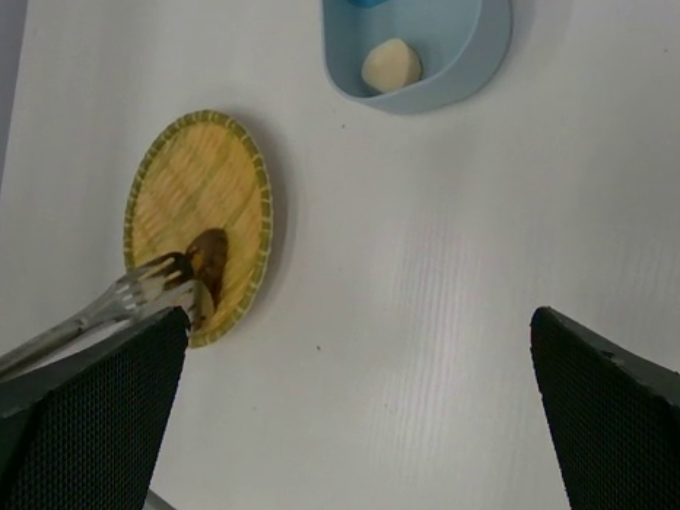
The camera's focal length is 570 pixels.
closest to lens, pixel x=116, y=269 or pixel x=439, y=211 ... pixel x=439, y=211
estimated depth of pixel x=486, y=199 ... 0.304 meters
distance from pixel x=493, y=440 to pixel x=165, y=111 ... 0.383 meters
pixel x=613, y=406 z-depth ... 0.099 meters
sensor-to-pixel x=165, y=111 distance ... 0.504 meters
estimated depth of pixel x=493, y=440 ... 0.295 meters
